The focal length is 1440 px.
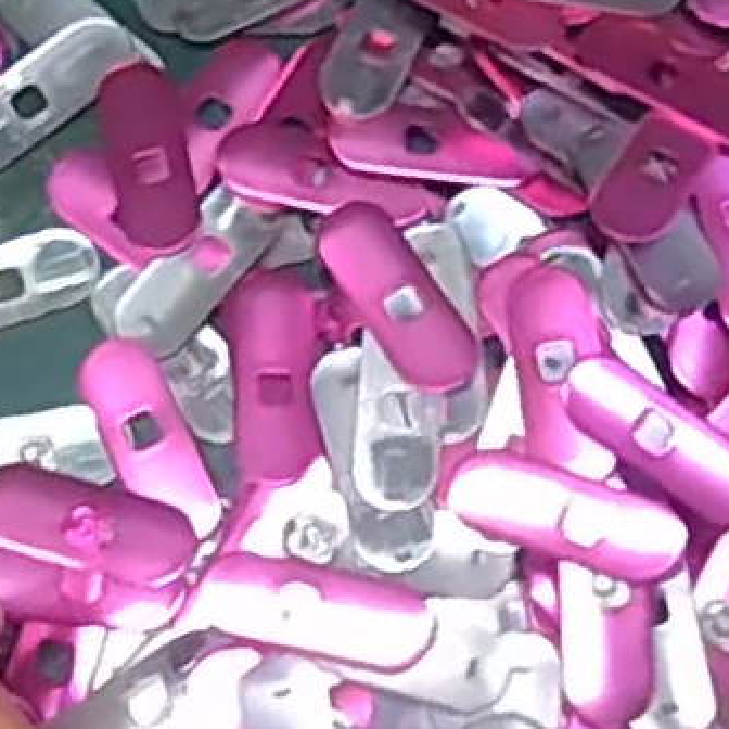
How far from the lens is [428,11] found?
34.7 centimetres

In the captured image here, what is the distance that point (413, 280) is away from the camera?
0.327 metres

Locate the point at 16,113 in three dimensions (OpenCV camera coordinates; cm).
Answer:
(-8.4, -6.1, 34.7)

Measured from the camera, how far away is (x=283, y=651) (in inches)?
12.18

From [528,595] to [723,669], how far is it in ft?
0.141

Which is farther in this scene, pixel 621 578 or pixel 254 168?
pixel 254 168

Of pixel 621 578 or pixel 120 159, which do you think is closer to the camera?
pixel 621 578

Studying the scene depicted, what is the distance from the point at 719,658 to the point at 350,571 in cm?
7.9

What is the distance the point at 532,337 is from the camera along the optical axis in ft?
1.045

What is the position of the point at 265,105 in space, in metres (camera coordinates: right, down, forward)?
(-0.023, -0.062, 0.339)

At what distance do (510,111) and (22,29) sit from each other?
12.2 cm

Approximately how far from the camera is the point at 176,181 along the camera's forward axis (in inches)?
13.35

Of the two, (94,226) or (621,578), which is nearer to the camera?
(621,578)

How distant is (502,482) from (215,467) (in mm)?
65

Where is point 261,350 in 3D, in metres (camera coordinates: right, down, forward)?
(-0.023, -0.003, 0.325)

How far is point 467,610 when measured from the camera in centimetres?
31.2

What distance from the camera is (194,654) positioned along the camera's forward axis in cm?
31.1

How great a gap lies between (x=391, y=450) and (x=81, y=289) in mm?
83

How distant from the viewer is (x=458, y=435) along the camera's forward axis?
318 millimetres

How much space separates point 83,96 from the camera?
34.9cm

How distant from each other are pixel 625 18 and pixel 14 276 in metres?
0.159
